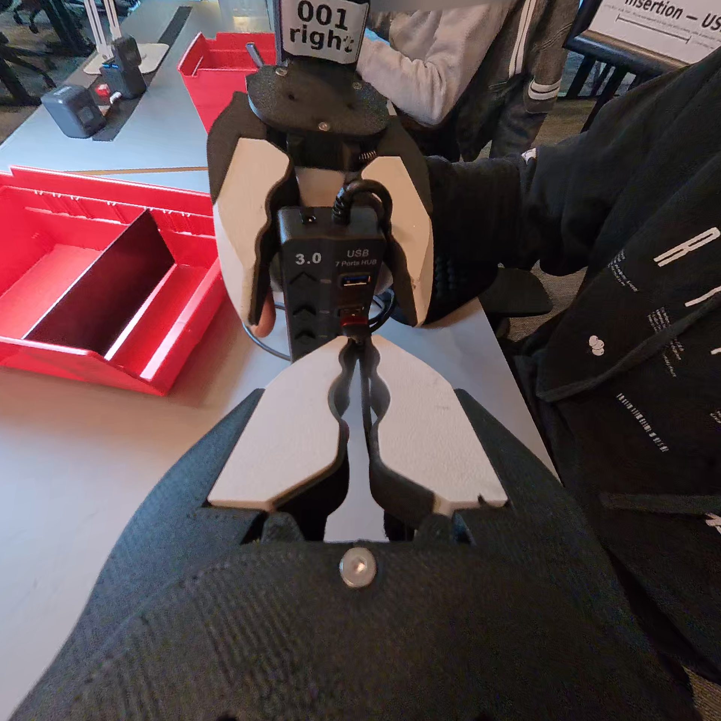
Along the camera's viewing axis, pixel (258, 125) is 0.147 metres out.
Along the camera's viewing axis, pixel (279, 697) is 0.038 metres out.
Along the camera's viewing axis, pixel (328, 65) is 0.166 metres out.
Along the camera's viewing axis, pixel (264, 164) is 0.138 metres out.
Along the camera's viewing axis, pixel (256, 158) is 0.139 metres out.
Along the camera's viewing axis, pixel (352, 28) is 0.148 metres out.
